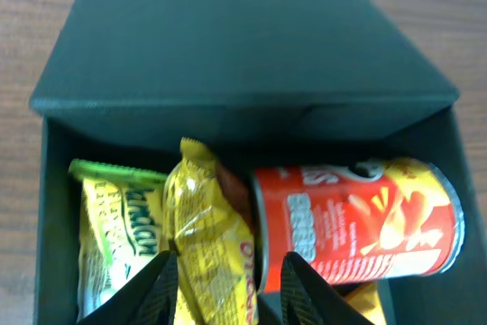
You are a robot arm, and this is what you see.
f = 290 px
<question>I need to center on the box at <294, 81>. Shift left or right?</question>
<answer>Right</answer>
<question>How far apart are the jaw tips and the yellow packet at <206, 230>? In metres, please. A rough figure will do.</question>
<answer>0.04 metres</answer>
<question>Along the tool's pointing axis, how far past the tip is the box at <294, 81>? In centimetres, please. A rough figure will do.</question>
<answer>7 centimetres</answer>
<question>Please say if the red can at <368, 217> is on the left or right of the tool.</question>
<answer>Right</answer>
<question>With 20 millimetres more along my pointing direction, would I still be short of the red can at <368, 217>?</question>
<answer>Yes</answer>
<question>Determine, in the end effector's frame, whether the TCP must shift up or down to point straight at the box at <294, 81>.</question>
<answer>Up</answer>
